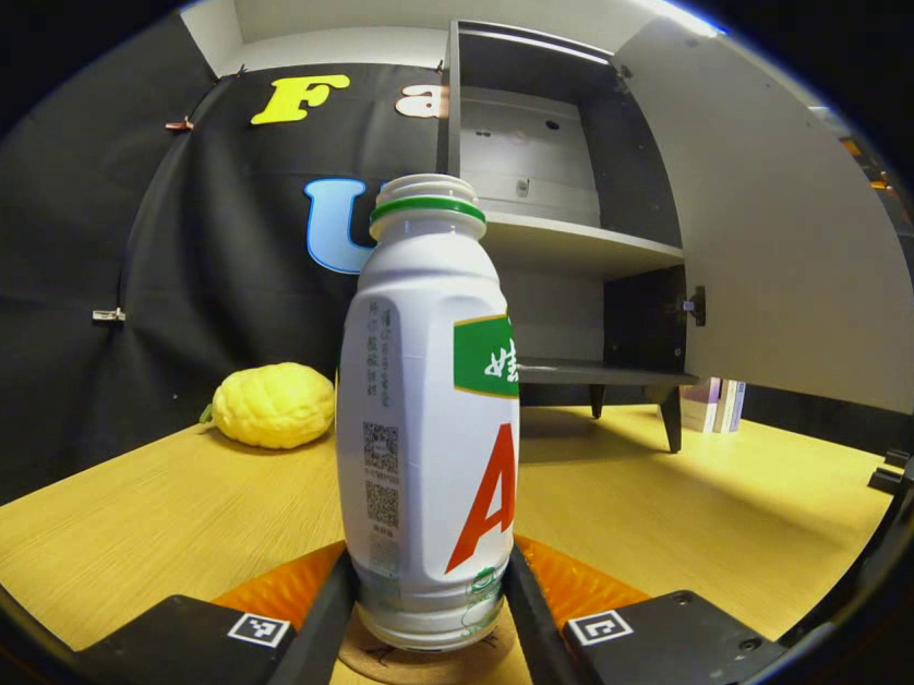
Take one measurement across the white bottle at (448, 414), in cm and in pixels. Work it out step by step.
Physical span ≈ 5.4 cm
Endpoints: (337, 409), (518, 418)
Span in the image = √((518 - 337)² + (418 - 409)²) = 181 px
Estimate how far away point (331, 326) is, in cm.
78.9
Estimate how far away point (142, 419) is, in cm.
68.1
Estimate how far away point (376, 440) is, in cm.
9.6
